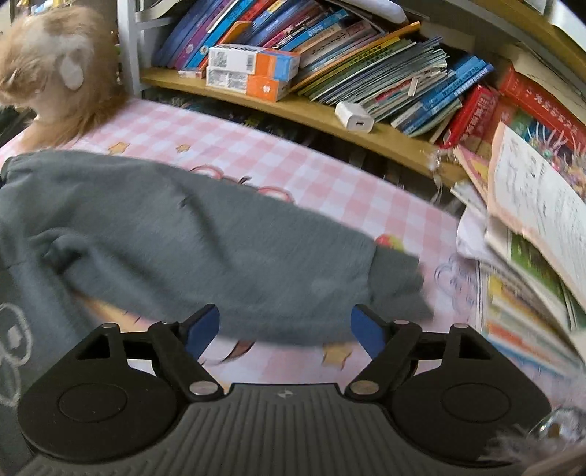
Which has the larger depth value, the surface at 217,15 or the surface at 145,181?
The surface at 217,15
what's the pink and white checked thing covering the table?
a tablecloth
Please compare the surface at 395,232 and the surface at 80,142 and say which is nearer to the camera.
The surface at 395,232
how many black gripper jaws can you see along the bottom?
two
Determine whether the surface at 206,17 is positioned at a distance of less than 30 inches from the camera. Reply YES or NO.
YES
Given the white charger at 353,117 and the sweatshirt at 183,238, return the one farther from the camera.
The white charger
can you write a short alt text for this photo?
a grey piece of clothing spread over a pink checked table, with a shelf of books behind it and a black gripper in front.
